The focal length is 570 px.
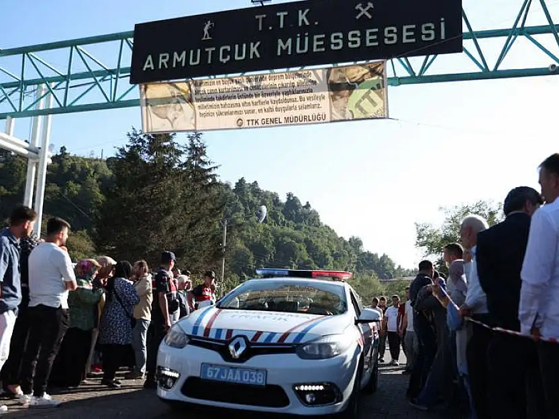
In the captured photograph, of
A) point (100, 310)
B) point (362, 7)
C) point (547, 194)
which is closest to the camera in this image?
point (547, 194)

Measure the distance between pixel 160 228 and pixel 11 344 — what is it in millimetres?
36927

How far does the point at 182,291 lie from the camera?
10399 millimetres

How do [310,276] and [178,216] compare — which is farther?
[178,216]

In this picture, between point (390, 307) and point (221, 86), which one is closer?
point (221, 86)

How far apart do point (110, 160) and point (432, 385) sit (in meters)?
43.1

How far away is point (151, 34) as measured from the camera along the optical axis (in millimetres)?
12168

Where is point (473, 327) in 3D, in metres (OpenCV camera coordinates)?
(1.45, 0.88, 4.28)

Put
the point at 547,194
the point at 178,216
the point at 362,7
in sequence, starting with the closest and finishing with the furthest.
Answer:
1. the point at 547,194
2. the point at 362,7
3. the point at 178,216

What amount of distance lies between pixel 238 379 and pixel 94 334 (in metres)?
3.48

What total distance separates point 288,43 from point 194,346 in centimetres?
754

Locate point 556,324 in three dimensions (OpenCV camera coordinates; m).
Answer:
(1.45, 0.60, 3.01)

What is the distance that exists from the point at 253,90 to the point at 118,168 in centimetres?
3496

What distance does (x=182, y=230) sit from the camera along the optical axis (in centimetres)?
4388

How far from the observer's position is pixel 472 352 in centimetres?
421

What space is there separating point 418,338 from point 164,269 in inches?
143

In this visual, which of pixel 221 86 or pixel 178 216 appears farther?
pixel 178 216

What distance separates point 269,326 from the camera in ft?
17.4

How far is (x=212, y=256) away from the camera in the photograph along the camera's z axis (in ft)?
153

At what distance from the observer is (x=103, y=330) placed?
7.81 m

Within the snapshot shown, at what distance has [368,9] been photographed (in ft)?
34.9

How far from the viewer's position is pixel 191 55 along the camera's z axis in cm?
1181

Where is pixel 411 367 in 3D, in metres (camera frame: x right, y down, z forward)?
(2.73, 3.27, 11.89)
